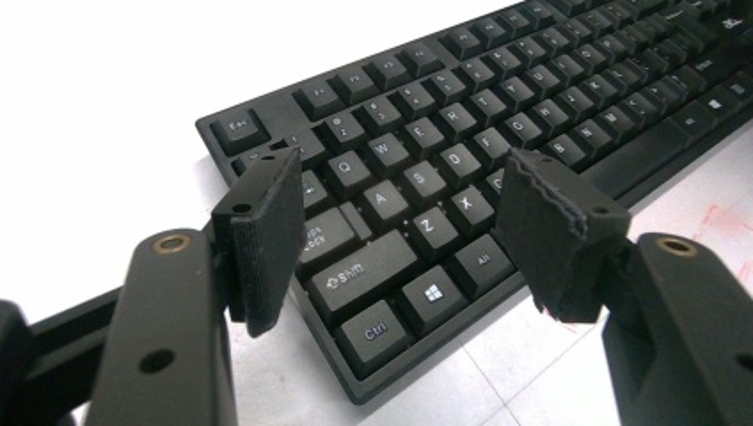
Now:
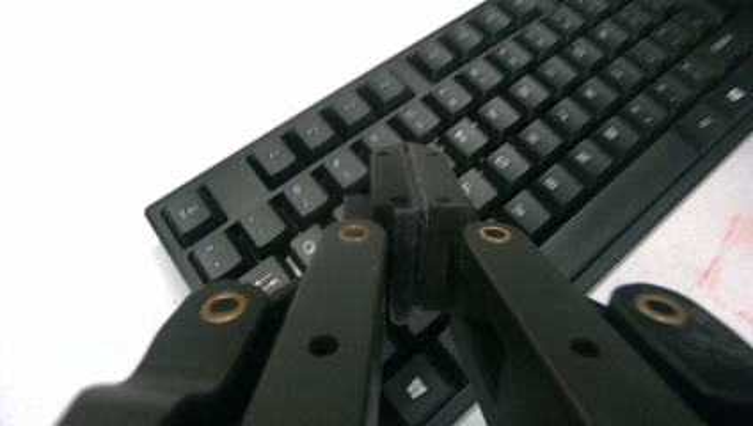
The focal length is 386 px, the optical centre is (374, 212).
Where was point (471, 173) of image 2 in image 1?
[490, 130]
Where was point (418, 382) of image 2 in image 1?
[435, 288]
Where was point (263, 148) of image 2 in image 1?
[310, 86]
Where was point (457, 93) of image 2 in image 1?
[482, 68]
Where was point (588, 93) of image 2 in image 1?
[593, 85]
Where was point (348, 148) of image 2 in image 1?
[386, 97]
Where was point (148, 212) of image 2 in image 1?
[198, 123]
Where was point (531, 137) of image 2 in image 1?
[544, 110]
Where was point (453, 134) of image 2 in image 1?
[477, 98]
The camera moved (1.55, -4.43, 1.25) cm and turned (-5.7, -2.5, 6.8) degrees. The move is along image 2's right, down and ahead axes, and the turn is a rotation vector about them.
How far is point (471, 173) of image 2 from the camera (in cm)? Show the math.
In image 1: (490, 130)
Lens distortion: small
Corrected for the turn = (490, 130) rotated by (5.7, 2.5, -6.8) degrees = (499, 73)
Shift in y = 73 - 173 = -100 px
Pixels from centre = 73 - 212 = -139 px
Depth = (focal length * move down - pixels from centre * move ahead) / shift = (386 * (-4.43) - (-139) * 1.25) / (-100) = (-1709.98 - (-173.75)) / (-100) = -1536.23 / (-100) = 15.4 cm
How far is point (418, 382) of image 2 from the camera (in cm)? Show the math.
In image 1: (435, 288)
Lens distortion: small
Corrected for the turn = (435, 288) rotated by (5.7, 2.5, -6.8) degrees = (458, 241)
Shift in y = 241 - 382 = -141 px
Pixels from centre = 241 - 212 = 29 px
Depth = (focal length * move down - pixels from centre * move ahead) / shift = (386 * (-4.43) - 29 * 1.25) / (-141) = (-1709.98 - 36.25) / (-141) = -1746.23 / (-141) = 12.4 cm
